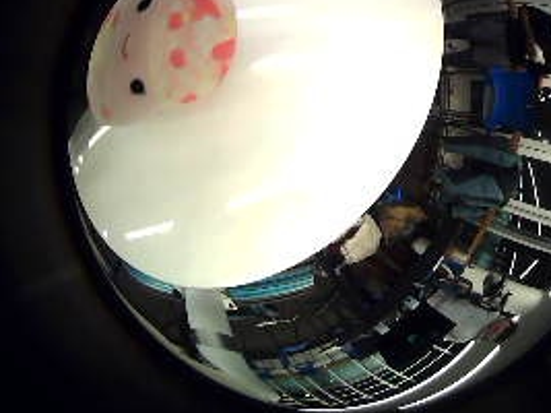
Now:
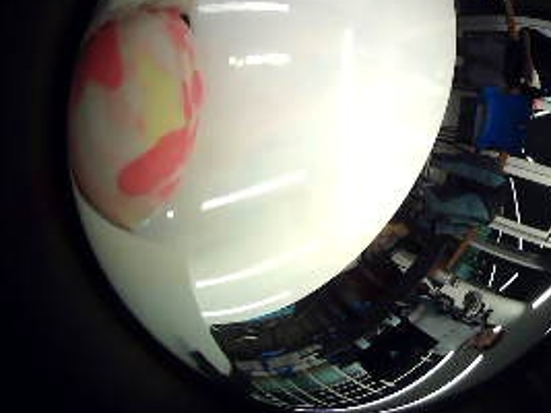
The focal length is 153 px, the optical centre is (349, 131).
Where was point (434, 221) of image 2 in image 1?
[450, 205]
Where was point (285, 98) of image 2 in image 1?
[305, 71]
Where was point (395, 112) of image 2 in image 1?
[384, 82]
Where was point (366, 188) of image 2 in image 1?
[367, 141]
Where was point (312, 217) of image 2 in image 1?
[326, 158]
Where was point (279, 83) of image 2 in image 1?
[301, 62]
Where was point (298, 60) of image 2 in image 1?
[310, 49]
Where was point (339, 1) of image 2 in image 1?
[332, 8]
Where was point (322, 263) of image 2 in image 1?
[336, 209]
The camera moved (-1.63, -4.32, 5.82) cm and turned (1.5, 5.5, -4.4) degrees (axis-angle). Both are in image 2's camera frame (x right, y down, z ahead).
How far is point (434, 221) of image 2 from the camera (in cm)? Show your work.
In image 1: (450, 205)
Lens distortion: too large to triangulate
Depth: about 116.4 cm
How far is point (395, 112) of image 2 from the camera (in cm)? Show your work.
In image 1: (384, 82)
Lens distortion: small
Corrected for the turn = (384, 82) rotated by (-1.5, -5.5, 4.4) degrees = (372, 89)
Parallax in x = 372 - 395 = -23 px
Pixels from centre = 372 - 349 = 23 px
Depth = (focal length * move right - pixels from centre * move ahead) / parallax = (153 * (-1.63) - 23 * 5.82) / (-23) = (-249.39 - 133.86) / (-23) = -383.25 / (-23) = 16.7 cm
